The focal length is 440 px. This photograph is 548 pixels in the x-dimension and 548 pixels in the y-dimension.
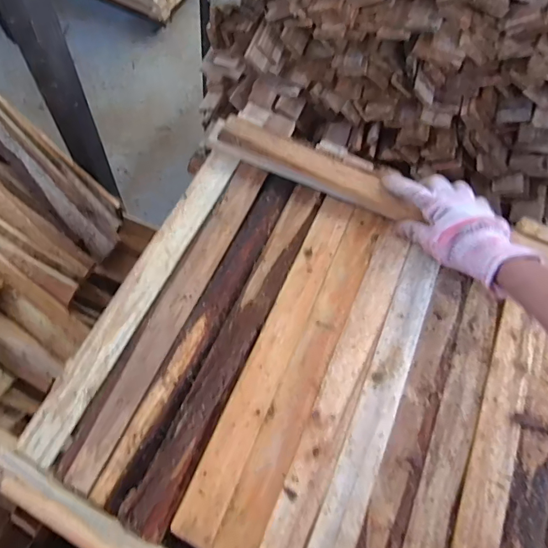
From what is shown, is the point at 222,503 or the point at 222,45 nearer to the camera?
the point at 222,503

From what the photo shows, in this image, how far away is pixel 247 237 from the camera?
559 millimetres

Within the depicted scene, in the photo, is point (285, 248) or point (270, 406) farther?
point (285, 248)

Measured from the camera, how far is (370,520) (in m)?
0.476

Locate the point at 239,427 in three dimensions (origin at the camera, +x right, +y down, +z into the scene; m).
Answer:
(-0.039, 0.154, 0.486)

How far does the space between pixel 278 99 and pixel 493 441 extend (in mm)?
1029

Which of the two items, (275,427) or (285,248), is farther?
(285,248)

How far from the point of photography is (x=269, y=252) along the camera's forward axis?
55.5cm

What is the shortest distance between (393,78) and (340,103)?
16.0 cm

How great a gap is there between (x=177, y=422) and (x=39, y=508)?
0.145 metres

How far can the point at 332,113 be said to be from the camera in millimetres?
1257

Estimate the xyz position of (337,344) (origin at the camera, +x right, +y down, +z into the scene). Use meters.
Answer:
(0.069, 0.074, 0.528)

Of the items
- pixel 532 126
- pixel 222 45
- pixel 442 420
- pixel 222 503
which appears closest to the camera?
pixel 222 503

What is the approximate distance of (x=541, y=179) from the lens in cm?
132.1

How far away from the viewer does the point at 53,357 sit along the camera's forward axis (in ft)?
2.350

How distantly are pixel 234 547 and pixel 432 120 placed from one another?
1041 millimetres

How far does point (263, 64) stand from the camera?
3.581 feet

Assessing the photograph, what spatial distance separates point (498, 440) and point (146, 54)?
2.385 metres

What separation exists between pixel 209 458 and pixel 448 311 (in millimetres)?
320

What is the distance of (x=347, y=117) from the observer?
1.262 m

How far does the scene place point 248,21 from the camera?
3.677ft

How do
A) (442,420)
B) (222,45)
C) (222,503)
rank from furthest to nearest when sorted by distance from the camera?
(222,45)
(442,420)
(222,503)

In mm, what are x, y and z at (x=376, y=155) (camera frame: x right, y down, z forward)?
(293, -356, 1293)
